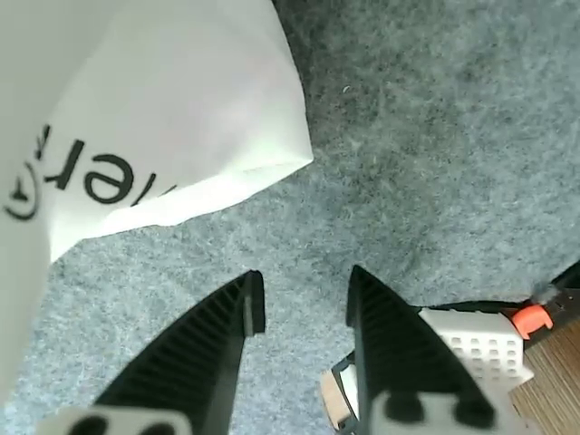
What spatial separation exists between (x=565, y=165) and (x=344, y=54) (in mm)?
116

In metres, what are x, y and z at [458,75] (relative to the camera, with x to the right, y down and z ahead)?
(0.064, -0.054, 0.156)

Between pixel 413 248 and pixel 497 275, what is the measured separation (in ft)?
0.18

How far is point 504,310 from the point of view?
230 mm

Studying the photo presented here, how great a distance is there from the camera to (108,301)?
195 mm

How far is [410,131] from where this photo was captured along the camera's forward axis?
0.546ft

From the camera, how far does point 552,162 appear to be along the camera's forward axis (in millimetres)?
182

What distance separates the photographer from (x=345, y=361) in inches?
9.36

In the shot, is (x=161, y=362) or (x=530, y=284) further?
(x=530, y=284)

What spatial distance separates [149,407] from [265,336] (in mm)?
144

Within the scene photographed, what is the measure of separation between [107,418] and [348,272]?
0.14 m

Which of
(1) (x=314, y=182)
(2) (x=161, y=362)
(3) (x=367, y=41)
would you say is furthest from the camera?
(1) (x=314, y=182)

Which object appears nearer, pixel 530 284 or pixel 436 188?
pixel 436 188

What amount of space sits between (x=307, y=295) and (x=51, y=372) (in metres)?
0.14

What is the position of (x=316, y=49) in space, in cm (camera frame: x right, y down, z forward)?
(1.0, -6.0, 14.5)

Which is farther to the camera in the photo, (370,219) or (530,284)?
(530,284)

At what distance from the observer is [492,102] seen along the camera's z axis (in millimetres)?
164

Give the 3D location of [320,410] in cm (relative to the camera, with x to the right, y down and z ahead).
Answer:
(2.0, 12.0, 25.9)

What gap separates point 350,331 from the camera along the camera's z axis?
8.81 inches

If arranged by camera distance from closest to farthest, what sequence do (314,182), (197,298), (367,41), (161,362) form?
1. (161,362)
2. (367,41)
3. (314,182)
4. (197,298)

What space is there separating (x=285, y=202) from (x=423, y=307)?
10.3cm

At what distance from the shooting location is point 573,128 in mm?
174

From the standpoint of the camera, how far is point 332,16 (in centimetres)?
14.0
